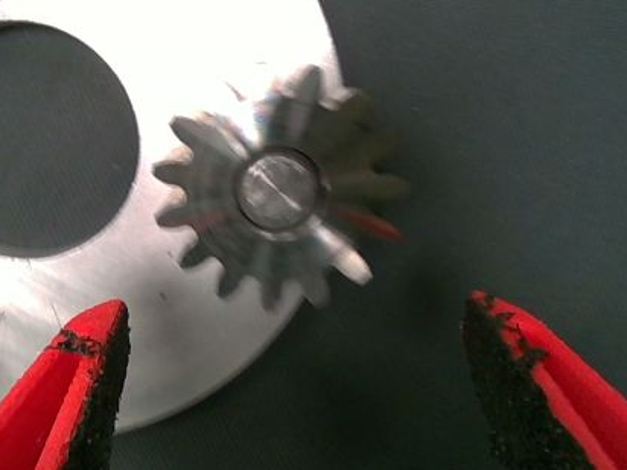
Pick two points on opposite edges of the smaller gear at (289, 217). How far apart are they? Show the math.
Physical span ≈ 3.7 cm
Opposite edges: (246, 103), (323, 305)
Span in pixels = √((323 - 246)² + (305 - 103)²) = 216 px
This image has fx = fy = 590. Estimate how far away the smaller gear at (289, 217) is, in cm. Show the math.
Distance = focal length × physical span / span in pixels = 590 × 3.7 / 216 = 10.1 cm
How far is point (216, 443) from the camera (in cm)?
13.6
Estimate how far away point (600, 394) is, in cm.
7.0
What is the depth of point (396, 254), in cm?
13.0
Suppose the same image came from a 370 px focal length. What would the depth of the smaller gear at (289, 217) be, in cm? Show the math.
Distance = focal length × physical span / span in pixels = 370 × 3.7 / 216 = 6.3 cm
